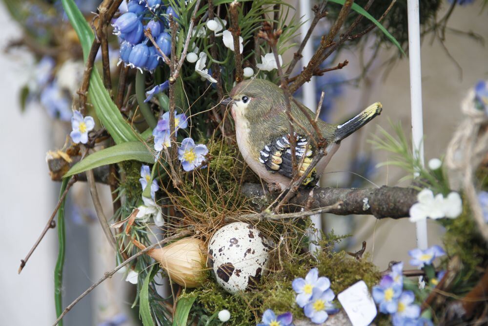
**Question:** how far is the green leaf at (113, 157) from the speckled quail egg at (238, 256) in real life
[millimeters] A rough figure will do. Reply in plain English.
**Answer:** 81 millimetres or so.

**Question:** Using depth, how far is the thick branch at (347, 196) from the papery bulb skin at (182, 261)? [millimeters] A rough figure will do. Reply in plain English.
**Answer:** roughly 84 millimetres

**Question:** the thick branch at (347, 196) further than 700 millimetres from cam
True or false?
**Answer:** False.

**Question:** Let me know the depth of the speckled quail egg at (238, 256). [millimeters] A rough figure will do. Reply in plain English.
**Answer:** The depth is 326 millimetres.

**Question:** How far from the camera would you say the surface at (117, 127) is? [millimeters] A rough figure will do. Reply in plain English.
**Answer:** Estimated at 366 millimetres.

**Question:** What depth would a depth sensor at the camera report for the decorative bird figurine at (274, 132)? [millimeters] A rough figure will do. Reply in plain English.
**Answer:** Maybe 337 millimetres.

